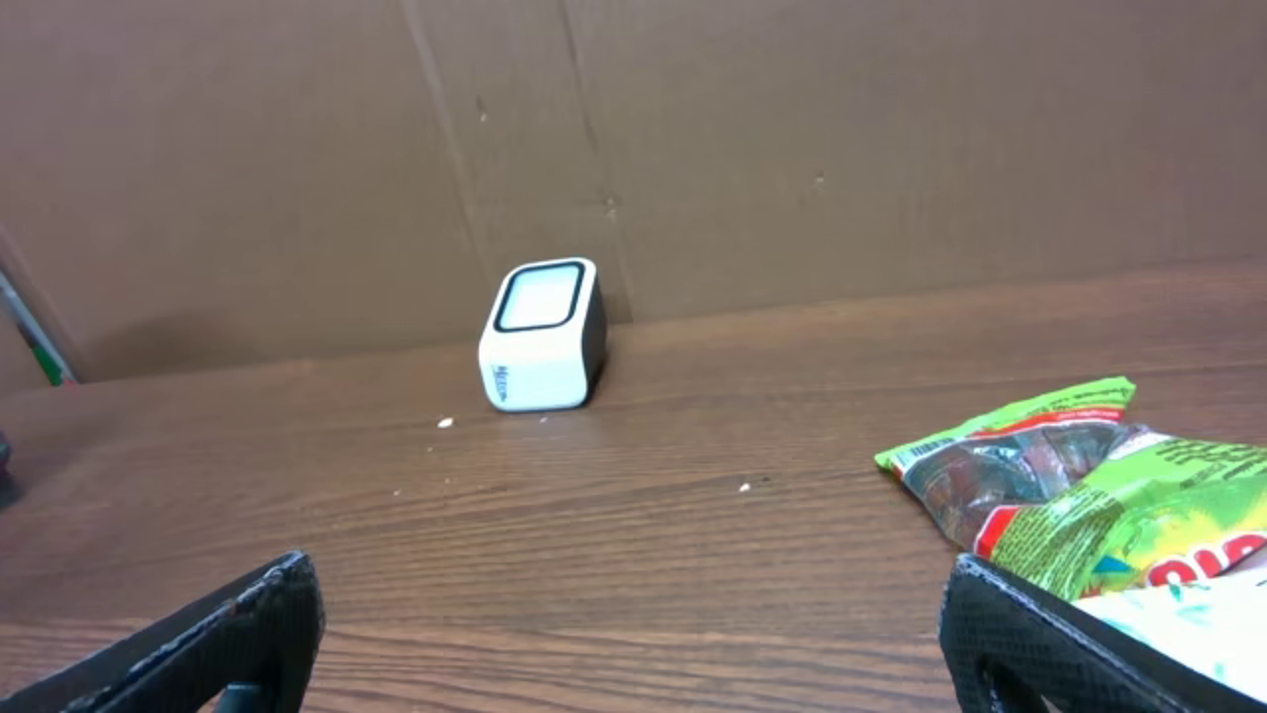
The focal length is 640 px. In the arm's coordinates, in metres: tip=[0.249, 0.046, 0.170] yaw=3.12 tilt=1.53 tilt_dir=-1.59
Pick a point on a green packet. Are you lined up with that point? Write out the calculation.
Green packet: at (1010, 458)
Spot straight below the gripper: below the picture
Offset right in the picture: about 0.167 m
Offset up in the picture: about 0.200 m
Picture right, in the arm's axes = (cos(yaw), sin(yaw)) = (cos(3.12), sin(3.12)) = (-1.000, 0.022)
Picture up, in the arm's axes = (-sin(yaw), cos(yaw)) = (-0.022, -1.000)
Move = offset right * picture right + offset up * picture up = 0.167 * (-1.000, 0.022) + 0.200 * (-0.022, -1.000) = (-0.171, -0.196) m
New position = tip + move = (0.249, 0.046) + (-0.171, -0.196) = (0.078, -0.150) m
Distance to move = sqrt((-0.171)^2 + (-0.196)^2) = 0.260 m
Lined up (within 0.02 m)? 0.260 >= 0.02, so no
